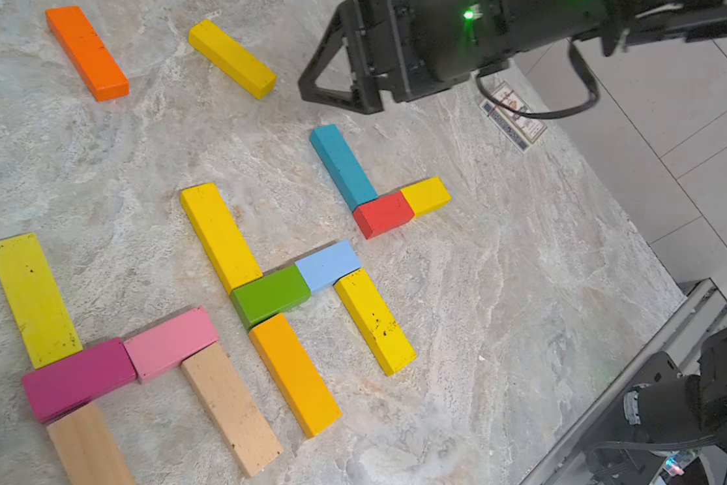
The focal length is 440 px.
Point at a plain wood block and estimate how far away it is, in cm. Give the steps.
Location: (216, 382)
Opposite edges: (198, 352), (265, 464)
Size in the image = √((265 - 198)² + (464 - 352)²) = 131 px
Physical size ≈ 8.7 cm
Depth = focal length × physical size / size in the image = 440 × 8.7 / 131 = 29.2 cm
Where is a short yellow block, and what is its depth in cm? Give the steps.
Location: (390, 346)
Opposite edges: (348, 275), (403, 367)
Size in the image = √((403 - 348)² + (367 - 275)²) = 107 px
Physical size ≈ 8.9 cm
Depth = focal length × physical size / size in the image = 440 × 8.9 / 107 = 36.6 cm
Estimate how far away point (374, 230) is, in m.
0.416
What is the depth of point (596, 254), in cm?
56.6
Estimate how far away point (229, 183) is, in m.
0.389
